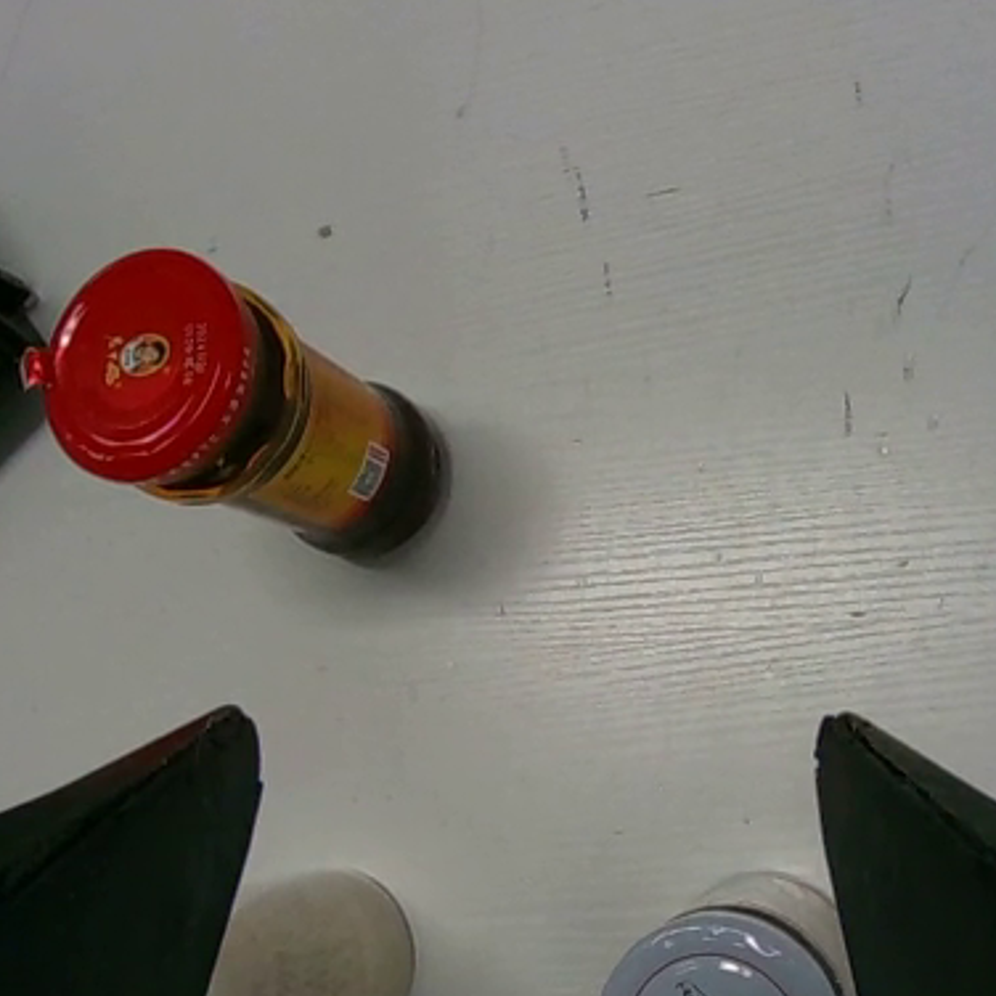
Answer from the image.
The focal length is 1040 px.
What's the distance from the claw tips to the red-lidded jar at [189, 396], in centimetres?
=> 17 cm
